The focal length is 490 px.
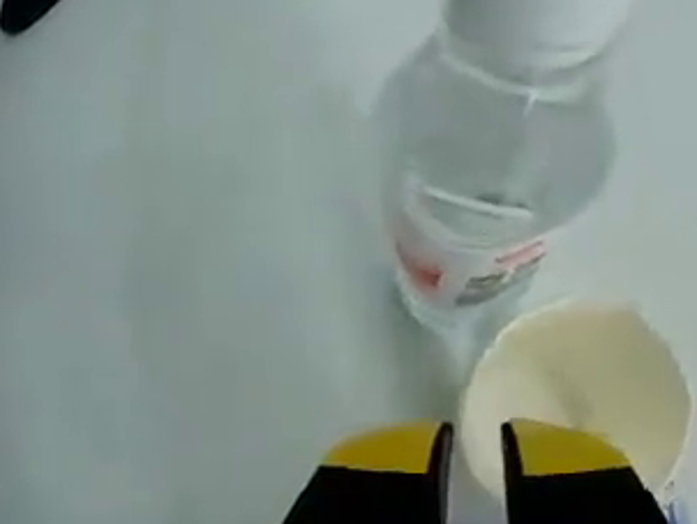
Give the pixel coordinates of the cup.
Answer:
(573,388)

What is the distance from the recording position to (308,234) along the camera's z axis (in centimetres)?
25.2

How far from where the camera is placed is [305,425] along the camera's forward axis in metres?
0.220

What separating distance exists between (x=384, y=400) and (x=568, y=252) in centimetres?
12.1

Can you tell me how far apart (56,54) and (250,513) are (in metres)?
0.363

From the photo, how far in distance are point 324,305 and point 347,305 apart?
0.011 metres

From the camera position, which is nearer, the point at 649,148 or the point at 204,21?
the point at 649,148

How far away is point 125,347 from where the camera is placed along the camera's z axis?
0.241 metres

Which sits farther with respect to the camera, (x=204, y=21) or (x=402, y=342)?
(x=204, y=21)

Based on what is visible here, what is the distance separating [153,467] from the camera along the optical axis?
0.218 m

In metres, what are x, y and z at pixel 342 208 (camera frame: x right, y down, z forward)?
(-0.003, -0.028, 0.256)

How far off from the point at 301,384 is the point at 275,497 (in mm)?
57

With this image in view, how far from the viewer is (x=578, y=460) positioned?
0.083 metres

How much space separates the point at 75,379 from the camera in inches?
9.32

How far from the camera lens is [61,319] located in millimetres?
249

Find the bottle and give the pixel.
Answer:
(506, 116)

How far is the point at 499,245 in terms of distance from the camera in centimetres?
12.9

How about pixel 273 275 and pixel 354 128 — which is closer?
pixel 273 275

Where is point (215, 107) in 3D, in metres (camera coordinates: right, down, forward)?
(-0.087, -0.093, 0.287)
